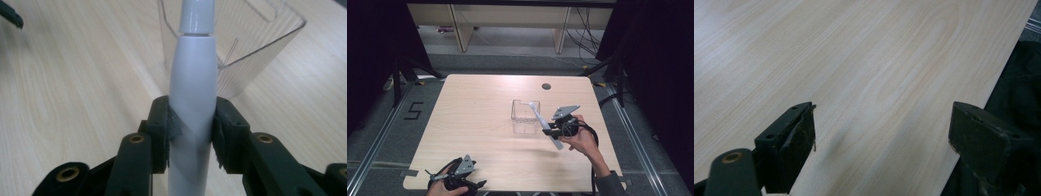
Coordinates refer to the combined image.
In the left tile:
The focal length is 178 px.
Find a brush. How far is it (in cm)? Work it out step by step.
Location: (192, 86)
Edge pixels: (168, 96), (216, 99)
Size in the image = √((216 - 168)² + (99 - 96)²) = 48 px
Actual size ≈ 2.4 cm
Depth = focal length × actual size / size in the image = 178 × 2.4 / 48 = 8.9 cm
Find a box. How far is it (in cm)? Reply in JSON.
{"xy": [254, 45], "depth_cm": 20.3}
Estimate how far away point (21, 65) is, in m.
0.26
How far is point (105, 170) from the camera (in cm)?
6.6
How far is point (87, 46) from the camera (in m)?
0.28
